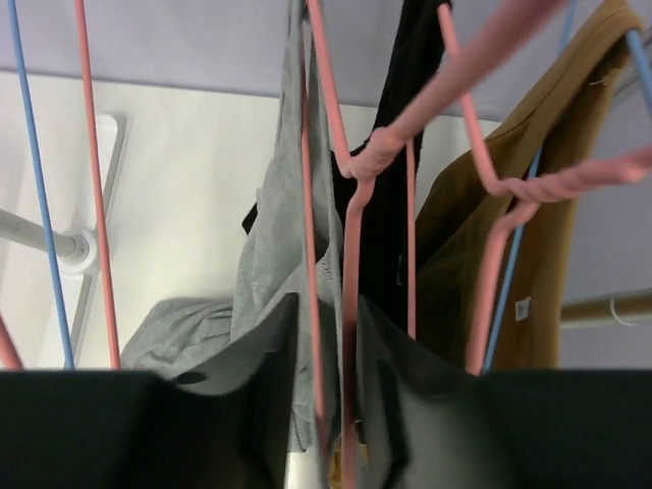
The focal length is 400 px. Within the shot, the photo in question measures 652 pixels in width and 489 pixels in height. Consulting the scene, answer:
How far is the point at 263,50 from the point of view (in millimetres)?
476

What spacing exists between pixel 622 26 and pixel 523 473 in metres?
0.229

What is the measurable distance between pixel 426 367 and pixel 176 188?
51.1 cm

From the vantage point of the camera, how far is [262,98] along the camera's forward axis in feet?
1.846

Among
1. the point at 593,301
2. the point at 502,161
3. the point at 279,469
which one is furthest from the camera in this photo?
the point at 593,301

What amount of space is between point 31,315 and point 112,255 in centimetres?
11.7

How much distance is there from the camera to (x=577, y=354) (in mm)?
494

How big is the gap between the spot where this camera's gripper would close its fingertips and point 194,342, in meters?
0.346

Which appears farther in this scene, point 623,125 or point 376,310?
point 623,125

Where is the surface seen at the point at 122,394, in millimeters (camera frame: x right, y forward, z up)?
(-17, 32, -12)

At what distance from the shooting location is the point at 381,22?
0.421 m

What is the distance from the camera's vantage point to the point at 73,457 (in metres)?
0.029

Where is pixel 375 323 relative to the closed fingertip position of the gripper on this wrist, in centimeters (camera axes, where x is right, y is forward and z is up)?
(1.4, -4.2, -0.1)

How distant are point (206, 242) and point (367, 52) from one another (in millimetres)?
306

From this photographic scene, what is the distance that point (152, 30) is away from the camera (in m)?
0.455

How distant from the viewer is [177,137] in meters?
0.543

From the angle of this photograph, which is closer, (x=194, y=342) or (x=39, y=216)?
(x=194, y=342)

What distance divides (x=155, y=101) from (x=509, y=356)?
54.8 centimetres

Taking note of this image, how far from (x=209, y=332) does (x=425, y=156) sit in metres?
0.368

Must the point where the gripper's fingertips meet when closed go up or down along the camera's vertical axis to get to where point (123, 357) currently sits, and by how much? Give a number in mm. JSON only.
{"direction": "down", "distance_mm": 111}

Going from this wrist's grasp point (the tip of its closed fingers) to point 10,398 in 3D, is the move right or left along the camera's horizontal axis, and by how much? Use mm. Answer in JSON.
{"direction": "left", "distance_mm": 24}

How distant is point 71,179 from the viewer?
521mm

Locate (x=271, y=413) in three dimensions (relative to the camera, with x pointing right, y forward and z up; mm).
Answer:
(-10, 69, -28)

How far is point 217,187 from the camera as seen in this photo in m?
0.531

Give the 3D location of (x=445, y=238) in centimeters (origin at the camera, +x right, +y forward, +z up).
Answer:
(10.3, 35.5, 0.9)

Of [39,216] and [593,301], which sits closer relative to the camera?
[593,301]

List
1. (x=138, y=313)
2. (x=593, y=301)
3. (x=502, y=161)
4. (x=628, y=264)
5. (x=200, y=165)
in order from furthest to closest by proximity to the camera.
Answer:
(x=200, y=165)
(x=138, y=313)
(x=628, y=264)
(x=593, y=301)
(x=502, y=161)
